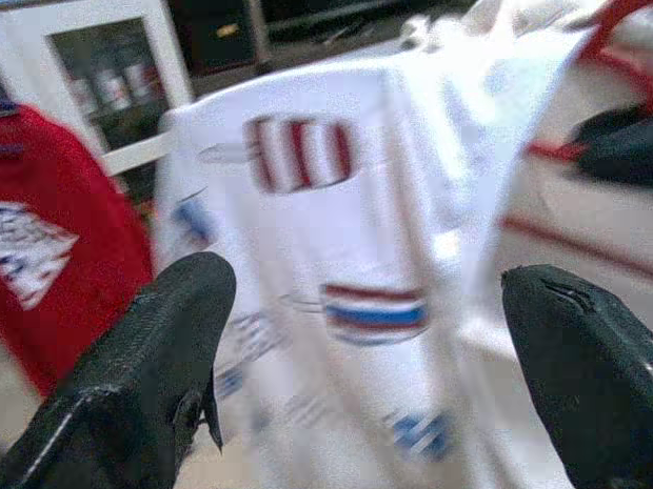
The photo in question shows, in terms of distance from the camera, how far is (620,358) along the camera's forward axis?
0.06 meters

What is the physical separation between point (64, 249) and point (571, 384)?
0.70 m

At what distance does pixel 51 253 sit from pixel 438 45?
0.67 metres

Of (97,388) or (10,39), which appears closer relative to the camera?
(97,388)

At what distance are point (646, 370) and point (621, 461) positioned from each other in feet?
0.05

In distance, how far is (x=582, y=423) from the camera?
2.87 inches

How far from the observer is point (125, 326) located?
0.07 m

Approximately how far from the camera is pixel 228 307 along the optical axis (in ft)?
0.32

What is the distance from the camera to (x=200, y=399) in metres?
0.08

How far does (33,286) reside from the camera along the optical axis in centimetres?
68.4

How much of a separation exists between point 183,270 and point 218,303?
1.1 centimetres

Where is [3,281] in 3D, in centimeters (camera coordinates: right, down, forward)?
(-51.9, 5.9, 68.1)

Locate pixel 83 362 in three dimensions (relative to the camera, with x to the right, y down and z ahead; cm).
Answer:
(-3.5, 1.7, 6.1)

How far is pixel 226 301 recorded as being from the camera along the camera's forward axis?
9.6 centimetres

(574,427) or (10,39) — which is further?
(10,39)

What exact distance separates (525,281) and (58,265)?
71.8cm

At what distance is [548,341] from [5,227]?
2.425 ft

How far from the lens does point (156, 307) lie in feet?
0.23

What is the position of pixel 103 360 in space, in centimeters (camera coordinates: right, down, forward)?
(-3.2, 1.7, 6.0)

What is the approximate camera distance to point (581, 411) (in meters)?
0.07
